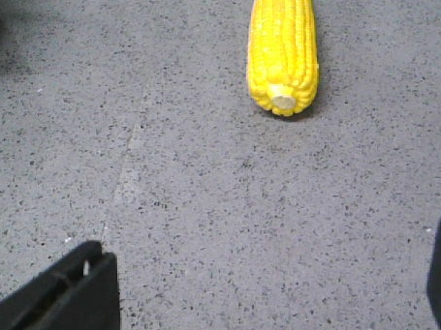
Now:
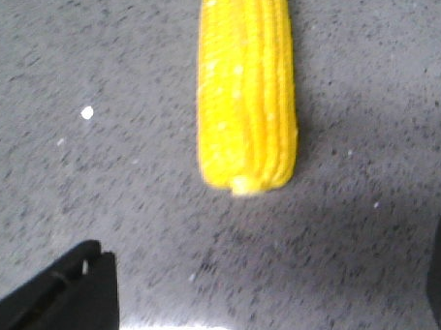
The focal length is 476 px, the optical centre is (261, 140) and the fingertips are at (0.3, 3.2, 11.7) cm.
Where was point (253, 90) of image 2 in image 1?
[288, 32]
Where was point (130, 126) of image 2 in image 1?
[196, 81]
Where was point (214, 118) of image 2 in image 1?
[260, 48]
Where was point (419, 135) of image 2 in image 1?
[411, 95]
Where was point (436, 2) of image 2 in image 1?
[419, 24]
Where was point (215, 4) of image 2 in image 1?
out of view
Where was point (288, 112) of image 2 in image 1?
[312, 51]
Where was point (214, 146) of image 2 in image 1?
[259, 62]
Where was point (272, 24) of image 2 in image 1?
[302, 5]
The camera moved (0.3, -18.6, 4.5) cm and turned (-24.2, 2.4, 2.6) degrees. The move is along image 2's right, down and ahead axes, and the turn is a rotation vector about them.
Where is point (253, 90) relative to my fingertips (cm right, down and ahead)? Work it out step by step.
In image 1: (288, 32)
Lens distortion: small
With the camera's turn undone = (288, 32) rotated by (24.2, -2.4, -2.6) degrees = (260, -219)
Parallax in y = -219 − 90 = -309 px
Pixels from centre = -219 − 140 = -359 px
Depth = (focal length × move down − pixels from centre × move ahead) ÷ parallax = (476 × (-18.6) − (-359) × 4.5) ÷ (-309) = (-8853.6 − (-1615.5)) ÷ (-309) = -7238.1 ÷ (-309) = 23.4 cm
Right of the camera = (x − centre x) × depth ÷ focal length = (253 − 261) × 23.4 ÷ 476 = -0.4 cm
Down from the camera = (y − centre y) × depth ÷ focal length = (90 − 140) × 23.4 ÷ 476 = -2.5 cm
From the fingertips = (right, down, depth) − fingertips = (-0.4, -2.5, 23.4) − (0.3, 3.2, 11.7) = (-0.7, -5.7, 11.7) cm
Would the fingertips close on that exact spot? no
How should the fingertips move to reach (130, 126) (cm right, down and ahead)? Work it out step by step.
In image 1: (196, 81)
Lens distortion: small
With the camera's turn undone = (196, 81) rotated by (24.2, -2.4, -2.6) degrees = (155, -146)
Parallax in y = -146 − 126 = -272 px
Pixels from centre = -146 − 140 = -286 px
Depth = (focal length × move down − pixels from centre × move ahead) ÷ parallax = (476 × (-18.6) − (-286) × 4.5) ÷ (-272) = (-8853.6 − (-1287)) ÷ (-272) = -7566.6 ÷ (-272) = 27.8 cm
Right of the camera = (x − centre x) × depth ÷ focal length = (130 − 261) × 27.8 ÷ 476 = -7.7 cm
Down from the camera = (y − centre y) × depth ÷ focal length = (126 − 140) × 27.8 ÷ 476 = -0.8 cm
From the fingertips = (right, down, depth) − fingertips = (-7.7, -0.8, 27.8) − (0.3, 3.2, 11.7) = (-8.0, -4.0, 16.1) cm
Would the fingertips close on that exact spot? no
